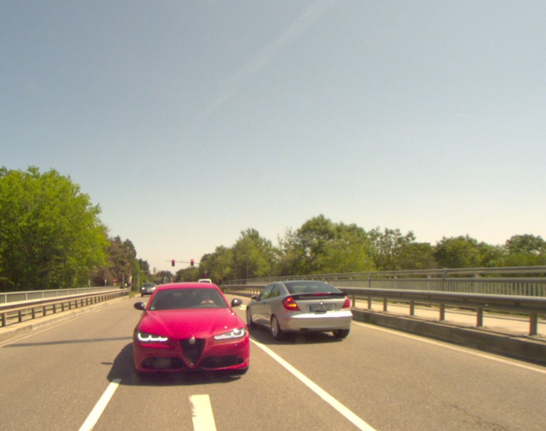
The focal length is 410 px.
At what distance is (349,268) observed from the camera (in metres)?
45.7

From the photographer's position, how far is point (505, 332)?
10012 millimetres

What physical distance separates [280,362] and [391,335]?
4.48 m

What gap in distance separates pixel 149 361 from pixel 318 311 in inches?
148

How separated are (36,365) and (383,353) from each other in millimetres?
6999

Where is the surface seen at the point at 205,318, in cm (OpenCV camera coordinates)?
(-116, 174, 682)

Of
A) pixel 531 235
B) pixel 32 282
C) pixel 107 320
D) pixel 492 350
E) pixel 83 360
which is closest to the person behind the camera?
pixel 83 360

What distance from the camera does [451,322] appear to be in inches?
475

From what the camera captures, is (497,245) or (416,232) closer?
(416,232)

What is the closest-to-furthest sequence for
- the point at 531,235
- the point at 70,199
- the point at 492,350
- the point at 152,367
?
1. the point at 152,367
2. the point at 492,350
3. the point at 70,199
4. the point at 531,235

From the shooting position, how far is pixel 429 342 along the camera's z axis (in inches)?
390

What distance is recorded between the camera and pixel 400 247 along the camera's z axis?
184 ft

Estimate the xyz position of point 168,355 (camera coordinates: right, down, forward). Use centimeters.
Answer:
(-146, 194, 542)

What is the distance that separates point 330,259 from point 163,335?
42330 mm

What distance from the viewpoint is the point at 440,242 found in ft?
223

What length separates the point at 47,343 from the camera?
9.84m

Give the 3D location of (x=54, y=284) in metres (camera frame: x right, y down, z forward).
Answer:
(-24.29, 7.36, 41.56)

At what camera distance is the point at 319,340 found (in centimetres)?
806

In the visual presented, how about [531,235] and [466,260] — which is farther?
[531,235]

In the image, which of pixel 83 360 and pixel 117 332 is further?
pixel 117 332

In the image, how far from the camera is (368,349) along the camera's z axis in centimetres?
894

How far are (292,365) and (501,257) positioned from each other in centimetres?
6676

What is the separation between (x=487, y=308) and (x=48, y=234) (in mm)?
44194
